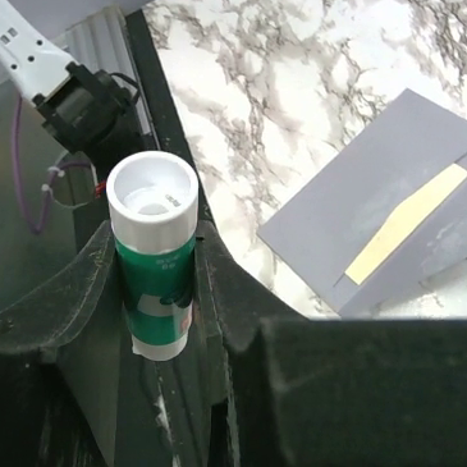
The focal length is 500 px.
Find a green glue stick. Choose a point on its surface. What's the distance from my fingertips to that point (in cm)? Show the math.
Where the fingertips would meet: at (160, 231), depth ≈ 14.9 cm
Green glue stick: at (150, 187), depth ≈ 11.3 cm
Ahead = object depth - fingertip depth = 11.3 - 14.9 = -3.6 cm
Right of the fingertips ≈ -0.1 cm
Down from the fingertips ≈ -1.5 cm
Total distance = √(ahead² + right² + down²) = √((-3.6)² + (-0.1)² + (-1.5)²) = 3.9 cm
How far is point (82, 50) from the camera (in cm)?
77.5
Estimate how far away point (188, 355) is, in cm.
47.4
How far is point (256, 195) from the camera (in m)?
0.532
